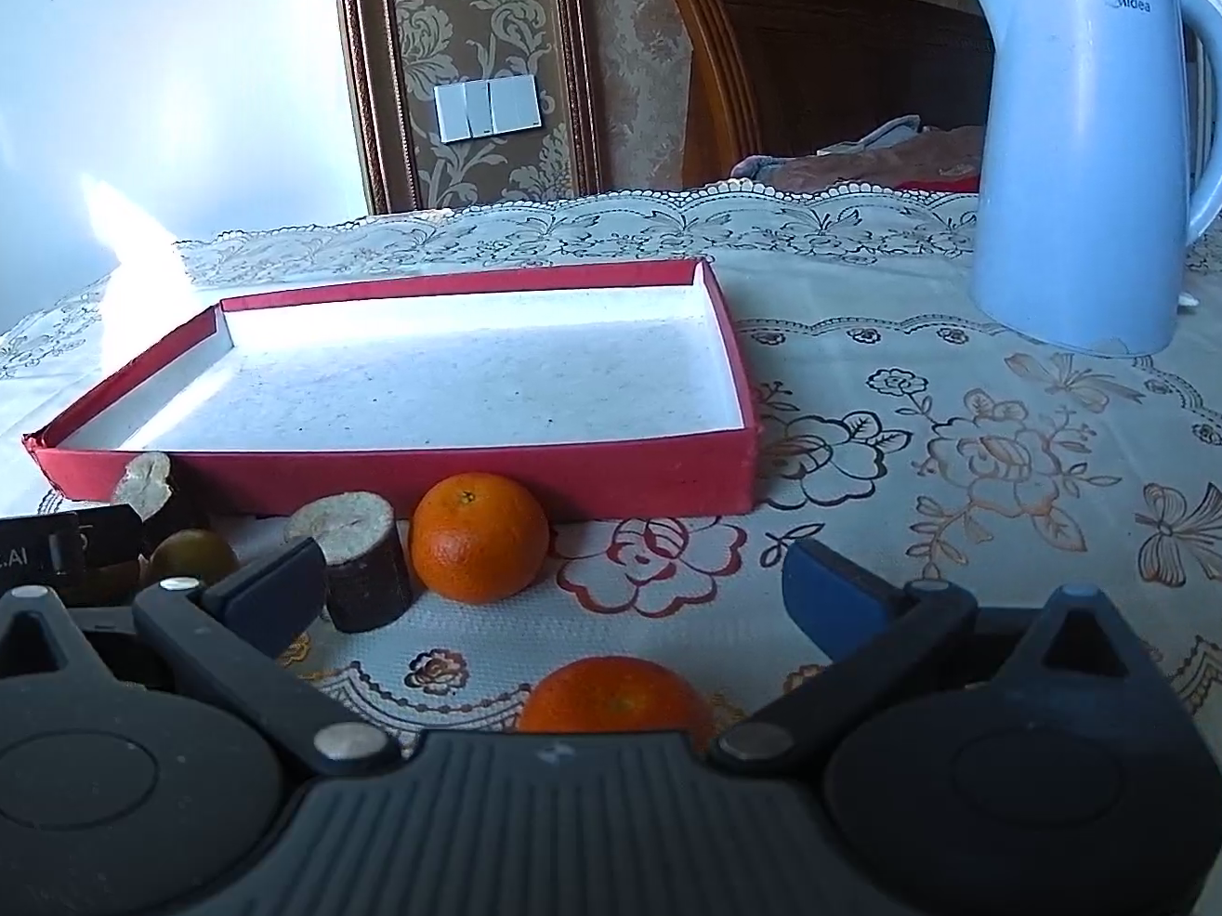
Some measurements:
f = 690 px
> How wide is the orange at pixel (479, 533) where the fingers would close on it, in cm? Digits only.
4.2
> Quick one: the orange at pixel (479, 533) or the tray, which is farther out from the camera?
tray
